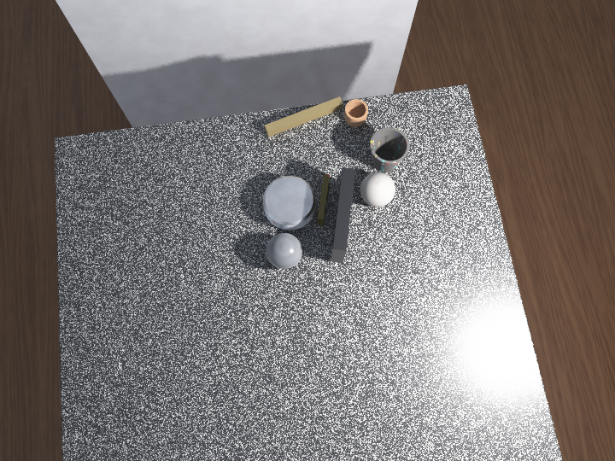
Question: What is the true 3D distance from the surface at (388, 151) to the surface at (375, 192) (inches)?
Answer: about 4.3 inches

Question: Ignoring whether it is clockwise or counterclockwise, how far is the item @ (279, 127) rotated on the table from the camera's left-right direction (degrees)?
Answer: about 23°

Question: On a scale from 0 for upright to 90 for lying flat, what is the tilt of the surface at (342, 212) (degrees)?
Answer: about 90°

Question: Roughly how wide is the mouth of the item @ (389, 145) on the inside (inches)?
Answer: about 2.2 inches

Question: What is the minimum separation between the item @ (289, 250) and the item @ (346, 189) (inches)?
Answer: about 1.8 inches

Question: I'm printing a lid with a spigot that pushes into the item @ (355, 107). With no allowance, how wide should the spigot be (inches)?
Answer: about 1.2 inches

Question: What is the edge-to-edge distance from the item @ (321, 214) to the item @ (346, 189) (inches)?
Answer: about 0.7 inches

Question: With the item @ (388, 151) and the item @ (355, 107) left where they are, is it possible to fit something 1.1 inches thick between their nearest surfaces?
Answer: yes

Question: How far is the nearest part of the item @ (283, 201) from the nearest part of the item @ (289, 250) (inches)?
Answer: about 0.5 inches

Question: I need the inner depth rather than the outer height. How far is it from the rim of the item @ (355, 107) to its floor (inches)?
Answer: about 0.9 inches

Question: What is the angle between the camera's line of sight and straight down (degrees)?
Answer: about 17°

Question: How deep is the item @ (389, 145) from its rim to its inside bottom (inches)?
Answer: about 2.3 inches

